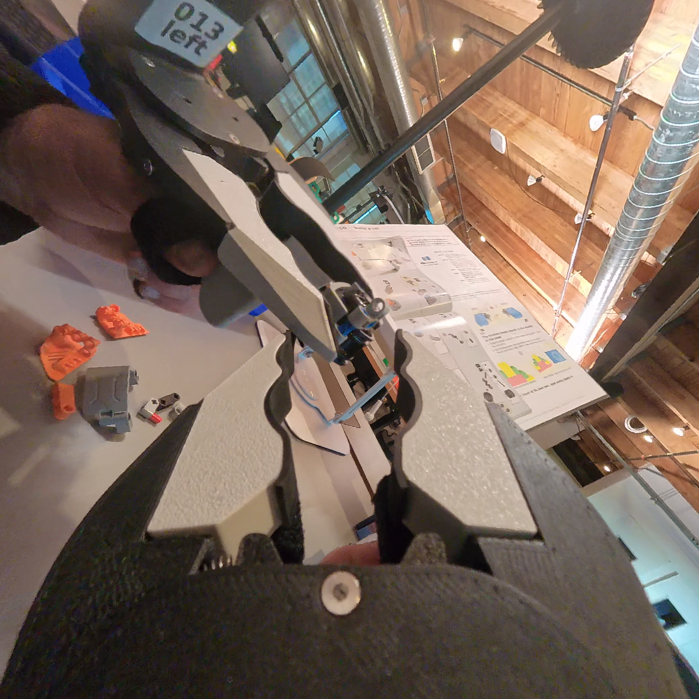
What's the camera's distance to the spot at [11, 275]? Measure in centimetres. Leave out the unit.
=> 22.2
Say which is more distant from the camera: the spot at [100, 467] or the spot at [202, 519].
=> spot at [100, 467]
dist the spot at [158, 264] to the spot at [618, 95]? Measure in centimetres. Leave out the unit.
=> 321.2
